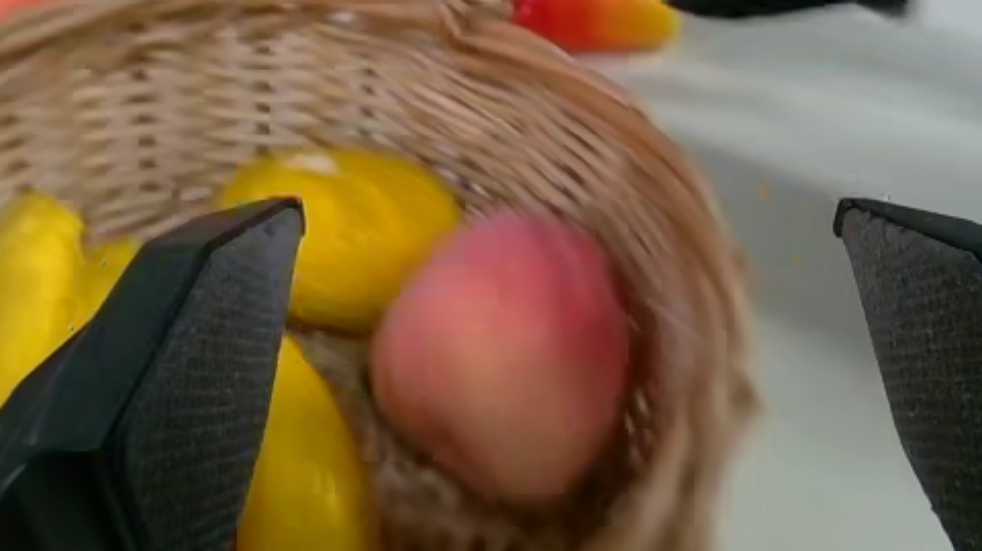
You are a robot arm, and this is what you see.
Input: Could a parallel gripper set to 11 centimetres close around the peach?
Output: yep
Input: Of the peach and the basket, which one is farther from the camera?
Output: basket
